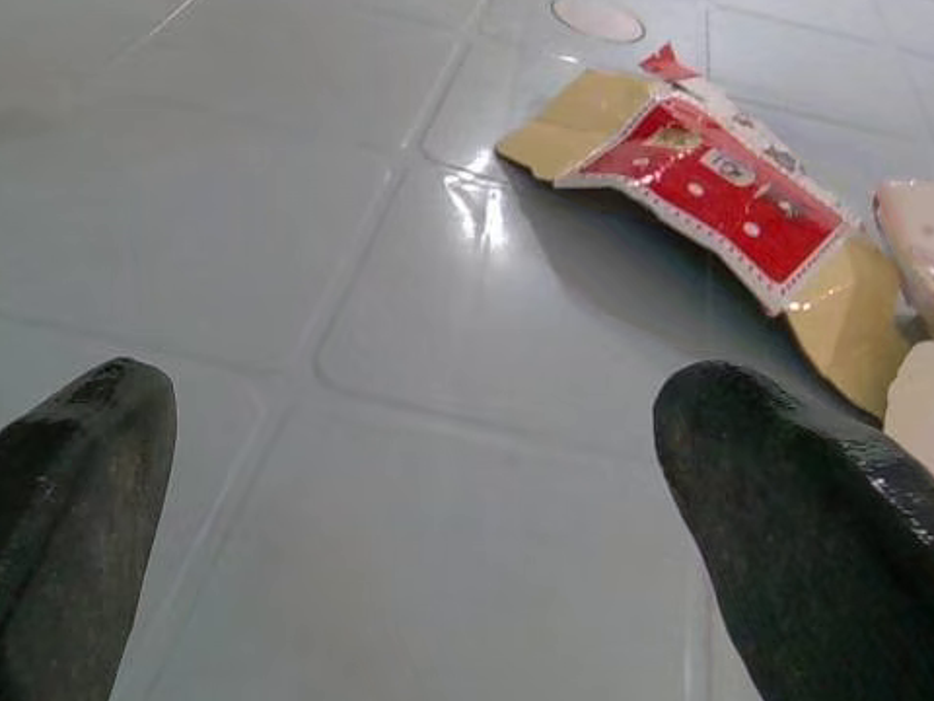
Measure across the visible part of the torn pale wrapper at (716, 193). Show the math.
Actual span ≈ 14.3 cm
Edges: (567, 88), (895, 319)
Span in pixels = √((895 − 567)² + (319 − 88)²) = 401 px
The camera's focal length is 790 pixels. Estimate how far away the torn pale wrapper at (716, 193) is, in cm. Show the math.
Distance = focal length × actual span ÷ span in pixels = 790 × 14.3 ÷ 401 = 28.2 cm
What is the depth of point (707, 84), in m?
0.331
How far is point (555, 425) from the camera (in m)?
0.196
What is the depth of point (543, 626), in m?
0.158
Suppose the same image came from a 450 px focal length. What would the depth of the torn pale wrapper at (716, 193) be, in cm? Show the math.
Distance = focal length × actual span ÷ span in pixels = 450 × 14.3 ÷ 401 = 16.0 cm
